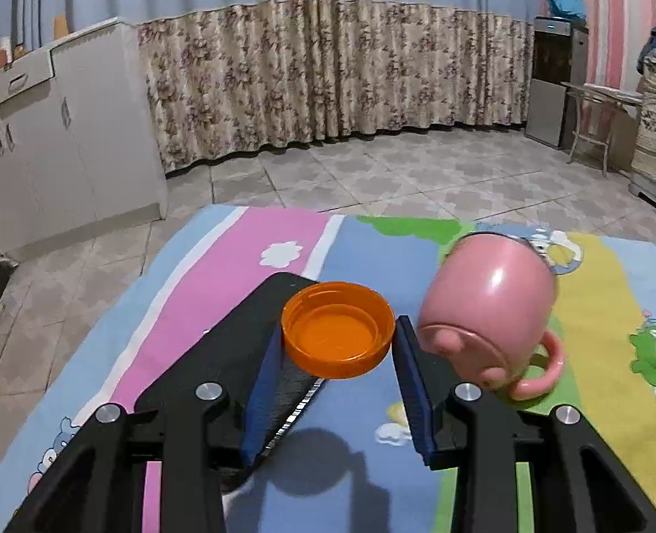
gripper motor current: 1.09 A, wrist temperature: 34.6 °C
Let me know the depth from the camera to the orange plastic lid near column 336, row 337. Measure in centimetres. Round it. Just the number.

11

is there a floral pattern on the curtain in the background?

yes, the curtain has a floral pattern.

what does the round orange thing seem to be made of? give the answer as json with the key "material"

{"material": "plastic"}

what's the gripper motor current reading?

1.09 A

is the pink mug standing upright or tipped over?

tipped over

